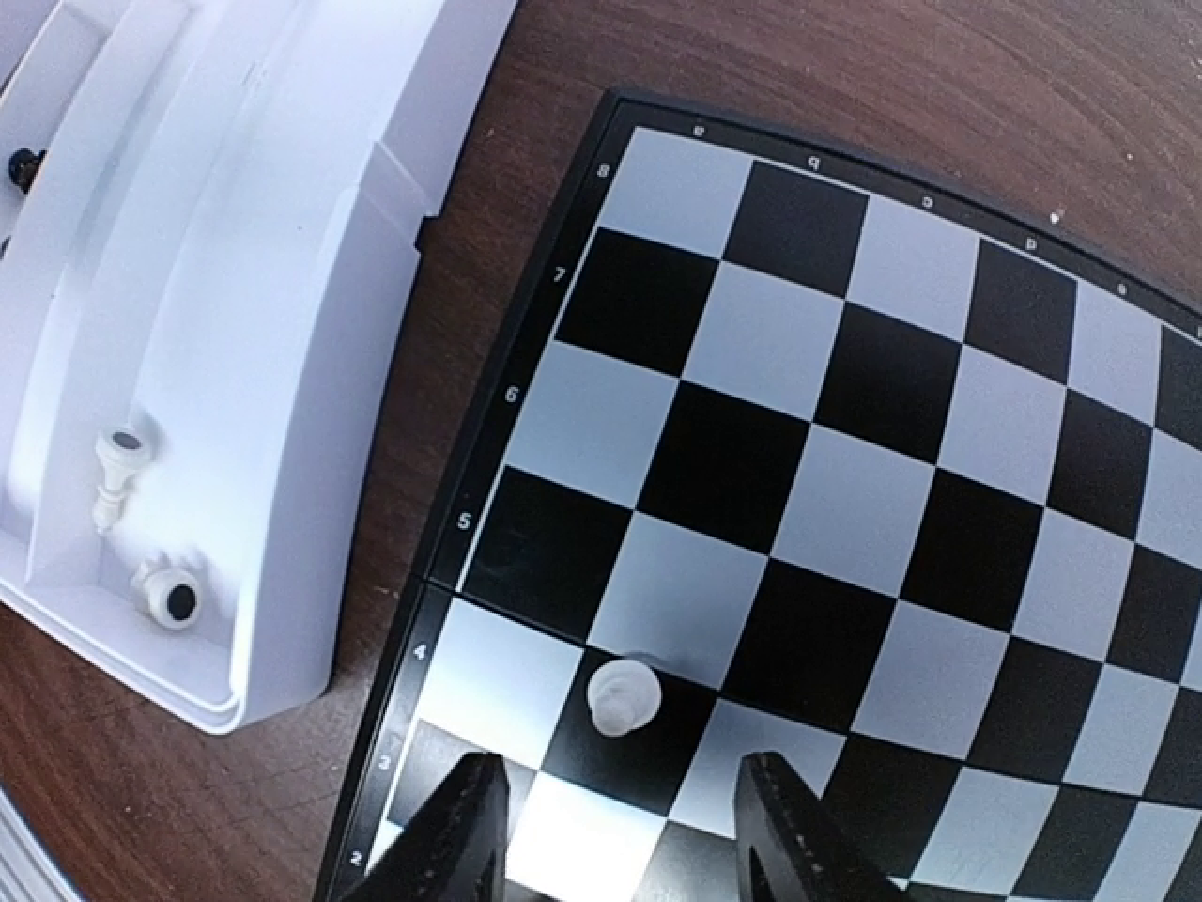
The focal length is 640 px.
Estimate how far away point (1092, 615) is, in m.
0.123
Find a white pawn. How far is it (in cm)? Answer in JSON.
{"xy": [624, 694], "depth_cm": 13.3}
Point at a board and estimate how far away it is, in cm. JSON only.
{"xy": [829, 442], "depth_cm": 13.8}
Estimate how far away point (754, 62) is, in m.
0.176
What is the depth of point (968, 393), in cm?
13.6
